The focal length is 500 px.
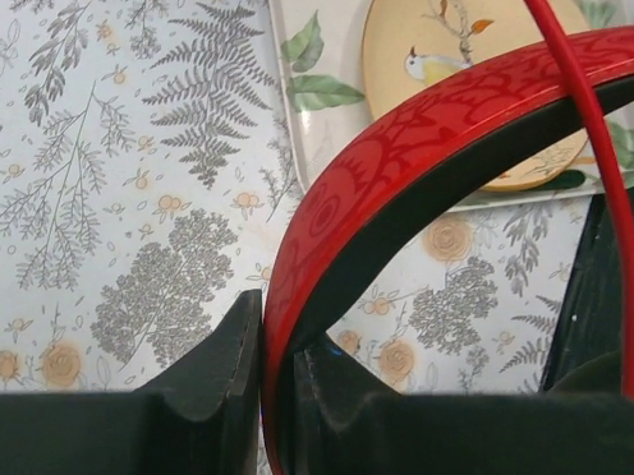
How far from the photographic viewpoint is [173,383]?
0.08 meters

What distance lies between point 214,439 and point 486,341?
38.1cm

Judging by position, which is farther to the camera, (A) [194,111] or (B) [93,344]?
(A) [194,111]

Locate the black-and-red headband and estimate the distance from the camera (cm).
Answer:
(393, 179), 9.6 cm

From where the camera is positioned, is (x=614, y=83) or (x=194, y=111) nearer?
(x=614, y=83)

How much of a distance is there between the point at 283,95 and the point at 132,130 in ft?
0.40

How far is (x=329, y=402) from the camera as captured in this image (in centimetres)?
7.3

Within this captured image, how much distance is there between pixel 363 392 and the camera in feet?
0.26

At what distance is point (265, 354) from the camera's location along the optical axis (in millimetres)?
110

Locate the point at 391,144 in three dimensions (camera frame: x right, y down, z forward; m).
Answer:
(0.015, -0.019, 0.104)

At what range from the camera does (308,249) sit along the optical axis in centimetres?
10.5

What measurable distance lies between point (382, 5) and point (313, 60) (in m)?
0.07

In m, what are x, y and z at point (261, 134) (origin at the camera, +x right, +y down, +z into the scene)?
(-0.045, -0.082, 0.400)

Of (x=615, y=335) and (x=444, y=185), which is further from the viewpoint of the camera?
(x=615, y=335)

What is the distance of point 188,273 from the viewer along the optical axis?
37.3 centimetres

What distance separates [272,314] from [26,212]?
0.33 metres

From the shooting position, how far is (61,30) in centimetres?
38.8

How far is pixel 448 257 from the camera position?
40.7 centimetres
